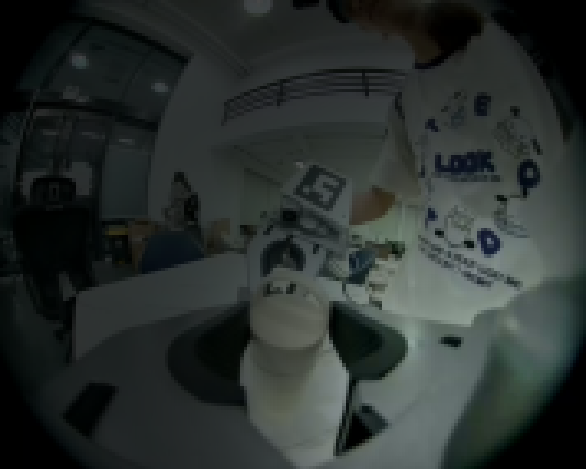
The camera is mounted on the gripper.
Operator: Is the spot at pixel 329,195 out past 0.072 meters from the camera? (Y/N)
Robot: Y
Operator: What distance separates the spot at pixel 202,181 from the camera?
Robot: 2.62 meters
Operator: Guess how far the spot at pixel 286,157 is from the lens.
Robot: 3.58 meters
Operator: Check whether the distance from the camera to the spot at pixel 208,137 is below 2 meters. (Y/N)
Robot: N
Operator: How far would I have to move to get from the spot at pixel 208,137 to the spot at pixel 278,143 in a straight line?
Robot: 1.61 meters
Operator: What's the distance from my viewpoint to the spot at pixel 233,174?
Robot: 3.34 meters
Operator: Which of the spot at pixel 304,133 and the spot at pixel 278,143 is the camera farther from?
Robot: the spot at pixel 278,143
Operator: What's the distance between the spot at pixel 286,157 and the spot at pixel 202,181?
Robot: 2.28 meters
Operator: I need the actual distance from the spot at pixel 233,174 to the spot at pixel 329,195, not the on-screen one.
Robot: 3.86 meters
